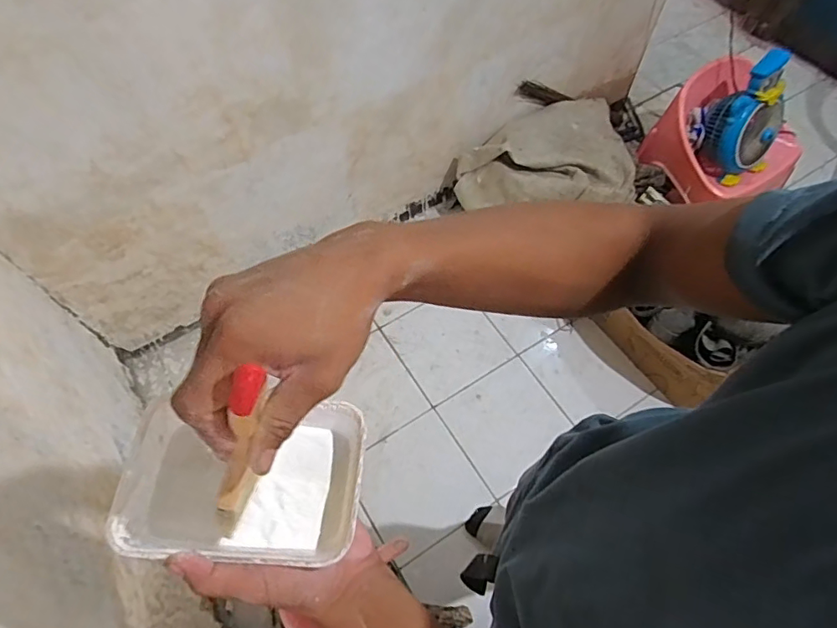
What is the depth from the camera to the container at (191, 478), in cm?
40.5
